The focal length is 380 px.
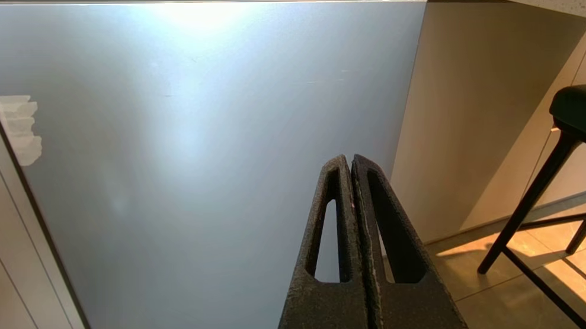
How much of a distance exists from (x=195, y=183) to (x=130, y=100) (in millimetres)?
166

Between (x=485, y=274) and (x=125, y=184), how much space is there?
1093mm

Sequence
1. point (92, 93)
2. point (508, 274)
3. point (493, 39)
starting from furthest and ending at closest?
point (508, 274), point (493, 39), point (92, 93)

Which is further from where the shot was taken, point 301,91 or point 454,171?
point 454,171

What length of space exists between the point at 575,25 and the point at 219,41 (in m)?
0.926

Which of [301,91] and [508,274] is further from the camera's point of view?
[508,274]

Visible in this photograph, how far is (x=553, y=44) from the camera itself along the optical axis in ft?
3.055

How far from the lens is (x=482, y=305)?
1.067 meters

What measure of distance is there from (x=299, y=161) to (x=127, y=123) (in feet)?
0.947

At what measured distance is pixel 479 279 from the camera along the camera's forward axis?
1148 mm

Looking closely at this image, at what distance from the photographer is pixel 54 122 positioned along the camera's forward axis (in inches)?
20.22

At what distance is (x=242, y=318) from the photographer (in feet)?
2.772

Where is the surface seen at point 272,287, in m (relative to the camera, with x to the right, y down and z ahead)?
(-0.043, 0.273, 0.837)

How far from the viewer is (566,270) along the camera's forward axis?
47.75 inches

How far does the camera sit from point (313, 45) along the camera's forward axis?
597 mm

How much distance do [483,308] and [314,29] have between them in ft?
3.090

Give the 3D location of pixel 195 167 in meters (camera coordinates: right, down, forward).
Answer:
(-0.154, 0.006, 0.621)

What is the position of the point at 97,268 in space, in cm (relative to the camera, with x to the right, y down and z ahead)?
(-32.1, 17.3, 64.2)

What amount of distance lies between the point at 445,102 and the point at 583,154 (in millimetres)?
812

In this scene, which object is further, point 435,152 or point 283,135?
point 435,152

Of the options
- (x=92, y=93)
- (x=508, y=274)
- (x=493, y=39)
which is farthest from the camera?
(x=508, y=274)

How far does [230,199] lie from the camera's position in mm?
678

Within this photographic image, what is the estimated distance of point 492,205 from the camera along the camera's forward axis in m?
1.225
